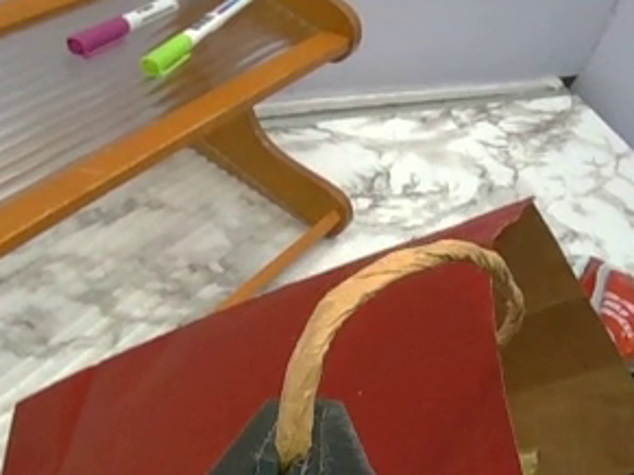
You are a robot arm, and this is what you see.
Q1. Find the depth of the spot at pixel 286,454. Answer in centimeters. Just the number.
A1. 11.4

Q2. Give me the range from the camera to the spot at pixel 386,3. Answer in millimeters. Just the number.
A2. 775

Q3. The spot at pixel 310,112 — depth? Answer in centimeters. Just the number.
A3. 79.1

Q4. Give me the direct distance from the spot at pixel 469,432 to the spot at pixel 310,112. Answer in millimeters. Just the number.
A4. 628

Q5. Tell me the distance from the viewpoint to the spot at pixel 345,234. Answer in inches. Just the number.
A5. 26.7

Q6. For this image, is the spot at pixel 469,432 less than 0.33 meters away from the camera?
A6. Yes

